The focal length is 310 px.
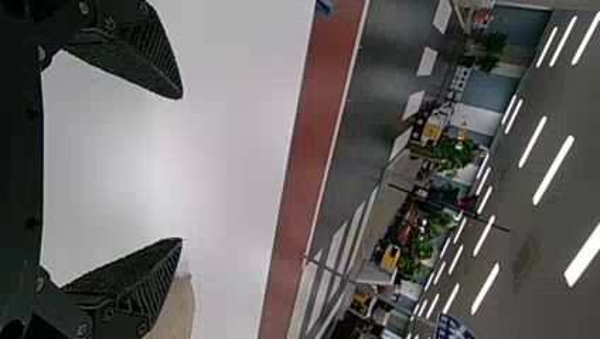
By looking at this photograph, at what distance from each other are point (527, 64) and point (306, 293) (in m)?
12.71

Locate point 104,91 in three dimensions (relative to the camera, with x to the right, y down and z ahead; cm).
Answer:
(-15.0, -5.9, 23.3)

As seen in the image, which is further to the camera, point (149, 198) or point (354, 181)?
point (354, 181)

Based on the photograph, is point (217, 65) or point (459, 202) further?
point (459, 202)

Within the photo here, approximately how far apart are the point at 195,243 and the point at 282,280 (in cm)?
339.6

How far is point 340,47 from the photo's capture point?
262.3cm

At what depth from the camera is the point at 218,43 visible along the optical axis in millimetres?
313

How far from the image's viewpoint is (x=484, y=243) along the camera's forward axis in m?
7.64

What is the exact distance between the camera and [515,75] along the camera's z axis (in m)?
12.04

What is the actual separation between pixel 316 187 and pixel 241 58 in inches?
119.23

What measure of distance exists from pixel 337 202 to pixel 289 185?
1.62 meters

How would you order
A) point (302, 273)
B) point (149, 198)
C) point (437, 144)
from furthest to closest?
point (437, 144) → point (302, 273) → point (149, 198)

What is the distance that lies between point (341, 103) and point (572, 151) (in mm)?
4197

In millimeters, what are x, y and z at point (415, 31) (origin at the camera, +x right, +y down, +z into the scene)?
(1786, -2121, 4724)

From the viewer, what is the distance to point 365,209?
20.294 feet

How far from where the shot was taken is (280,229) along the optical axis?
3.00 metres

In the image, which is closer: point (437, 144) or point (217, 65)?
point (217, 65)

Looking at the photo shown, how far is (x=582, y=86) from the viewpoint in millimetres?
5439

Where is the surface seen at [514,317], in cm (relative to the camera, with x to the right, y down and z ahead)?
(310.3, 216.4, 439.3)

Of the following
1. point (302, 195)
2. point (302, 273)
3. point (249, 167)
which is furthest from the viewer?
point (302, 273)

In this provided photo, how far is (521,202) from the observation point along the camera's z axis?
6.14m

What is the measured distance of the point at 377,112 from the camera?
4.42 meters

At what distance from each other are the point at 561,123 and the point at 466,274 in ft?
14.63
